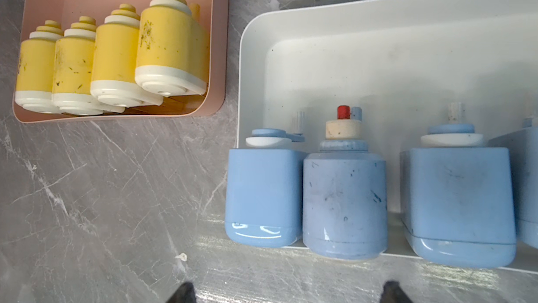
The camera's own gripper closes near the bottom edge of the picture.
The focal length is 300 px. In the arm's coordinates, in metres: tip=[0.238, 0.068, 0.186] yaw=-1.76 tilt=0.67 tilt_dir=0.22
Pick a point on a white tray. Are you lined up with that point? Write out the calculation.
White tray: at (424, 55)
Spot straight below the gripper: (334, 242)
Offset right in the picture ≈ 0.065 m
Offset up in the picture ≈ 0.134 m
Picture right, in the arm's axes = (cos(yaw), sin(yaw)) = (cos(-1.76), sin(-1.76)) = (-0.188, -0.982)
Picture up, in the arm's axes = (-sin(yaw), cos(yaw)) = (0.982, -0.188)
Move = offset right × picture right + offset up × picture up = 0.065 × (-0.188, -0.982) + 0.134 × (0.982, -0.188) = (0.119, -0.089) m
Target = tip + move = (0.238, 0.068) + (0.119, -0.089) = (0.357, -0.021) m
Length of the move = √(0.119² + (-0.089)²) = 0.149 m
Lined up (within 0.02 m)? 0.149 ≥ 0.02, so no
